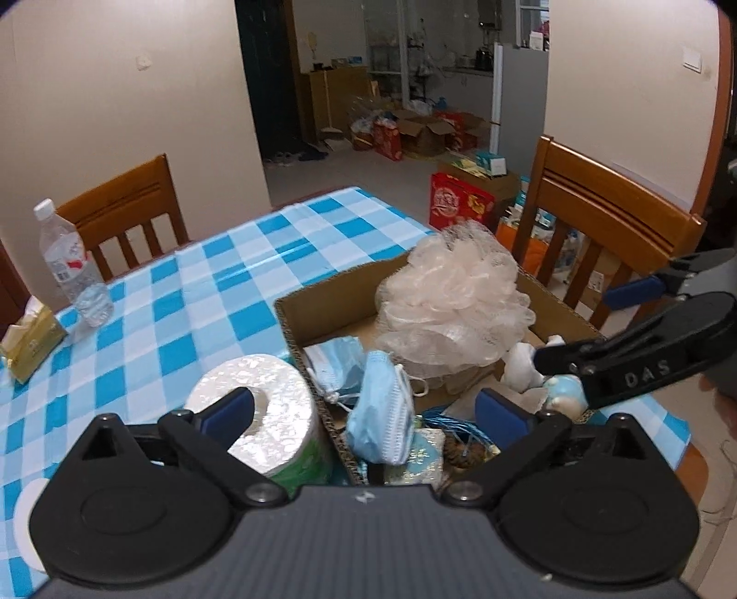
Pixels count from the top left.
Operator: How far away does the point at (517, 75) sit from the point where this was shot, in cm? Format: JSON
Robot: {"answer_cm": 158.5}
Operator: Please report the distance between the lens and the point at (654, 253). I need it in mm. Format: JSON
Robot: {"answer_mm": 435}
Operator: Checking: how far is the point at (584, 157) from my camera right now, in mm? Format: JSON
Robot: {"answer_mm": 532}
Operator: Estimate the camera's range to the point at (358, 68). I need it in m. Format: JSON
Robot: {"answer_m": 3.180}
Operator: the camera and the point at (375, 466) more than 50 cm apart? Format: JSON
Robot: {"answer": false}
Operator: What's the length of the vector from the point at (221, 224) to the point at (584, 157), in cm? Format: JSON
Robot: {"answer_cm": 207.2}
